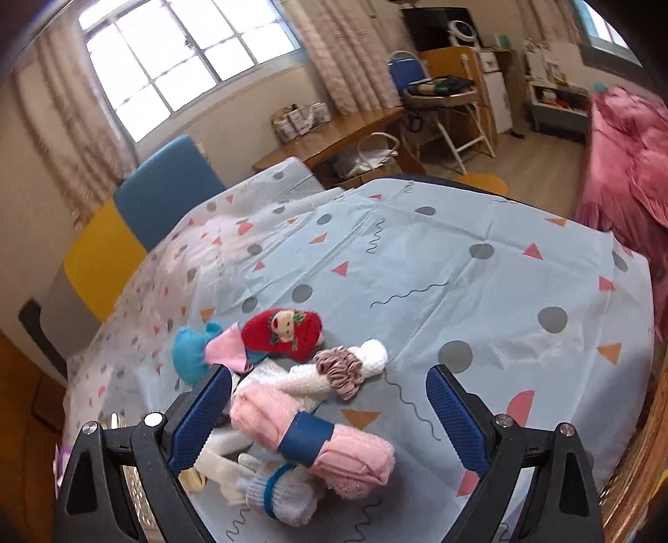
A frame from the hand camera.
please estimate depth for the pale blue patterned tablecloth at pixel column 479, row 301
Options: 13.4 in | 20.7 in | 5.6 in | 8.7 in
8.7 in
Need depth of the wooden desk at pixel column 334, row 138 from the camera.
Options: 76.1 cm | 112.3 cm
76.1 cm
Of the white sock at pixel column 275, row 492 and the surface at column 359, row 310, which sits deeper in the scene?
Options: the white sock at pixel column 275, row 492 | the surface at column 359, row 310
the surface at column 359, row 310
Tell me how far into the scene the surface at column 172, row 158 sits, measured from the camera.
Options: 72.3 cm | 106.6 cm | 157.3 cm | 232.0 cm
72.3 cm
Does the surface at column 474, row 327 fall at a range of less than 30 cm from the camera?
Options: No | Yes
Yes
